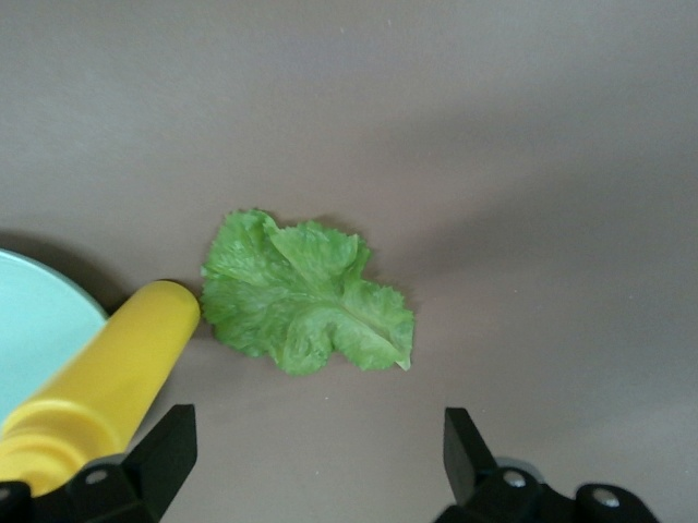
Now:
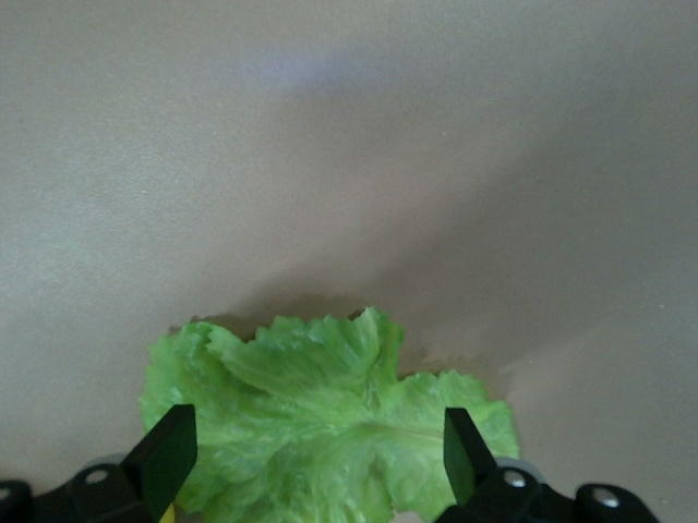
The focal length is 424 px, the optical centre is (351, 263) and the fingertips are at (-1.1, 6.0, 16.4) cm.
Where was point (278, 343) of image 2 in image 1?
[306, 233]
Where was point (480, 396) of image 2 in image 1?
[400, 306]
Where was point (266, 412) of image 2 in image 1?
[278, 275]
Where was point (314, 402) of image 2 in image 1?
[310, 276]
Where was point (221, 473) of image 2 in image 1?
[239, 303]
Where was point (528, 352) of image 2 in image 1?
[435, 292]
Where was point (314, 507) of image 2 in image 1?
[286, 342]
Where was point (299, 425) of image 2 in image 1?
[293, 290]
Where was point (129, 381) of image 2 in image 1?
[204, 232]
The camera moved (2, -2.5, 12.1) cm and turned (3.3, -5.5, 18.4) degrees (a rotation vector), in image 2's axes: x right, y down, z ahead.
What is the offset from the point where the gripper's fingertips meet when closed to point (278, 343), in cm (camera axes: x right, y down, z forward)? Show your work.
In image 1: (306, 233)
Lens distortion: small
Corrected for the turn = (306, 233) rotated by (-3.3, 5.5, -18.4) degrees = (343, 266)
Parallax in y = 266 - 343 = -77 px
Pixels from centre = 266 - 263 = 3 px
Depth = (focal length · move down - pixels from centre · move ahead) / parallax = (424 · (-2.5) - 3 · 12.1) / (-77) = (-1060 - 36.3) / (-77) = -1096.3 / (-77) = 14.2 cm
Right of the camera = (x - centre x) · depth / focal length = (278 - 351) · 14.2 / 424 = -2.4 cm
Down from the camera = (y - centre y) · depth / focal length = (343 - 263) · 14.2 / 424 = 2.7 cm
Offset = (right, down, depth) - fingertips = (-2.4, 2.7, 14.2) - (-1.1, 6.0, 16.4) = (-1.3, -3.3, -2.2) cm
Between the fingers? no
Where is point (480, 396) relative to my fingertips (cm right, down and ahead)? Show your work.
In image 1: (400, 306)
Lens distortion: small
Corrected for the turn = (400, 306) rotated by (-3.3, 5.5, -18.4) degrees = (457, 307)
Parallax in y = 307 - 396 = -89 px
Pixels from centre = 307 - 263 = 44 px
Depth = (focal length · move down - pixels from centre · move ahead) / parallax = (424 · (-2.5) - 44 · 12.1) / (-89) = (-1060 - 532.4) / (-89) = -1592.4 / (-89) = 17.9 cm
Right of the camera = (x - centre x) · depth / focal length = (480 - 351) · 17.9 / 424 = 5.4 cm
Down from the camera = (y - centre y) · depth / focal length = (396 - 263) · 17.9 / 424 = 5.6 cm
Offset = (right, down, depth) - fingertips = (5.4, 5.6, 17.9) - (-1.1, 6.0, 16.4) = (6.5, -0.4, 1.5) cm
Between the fingers? no
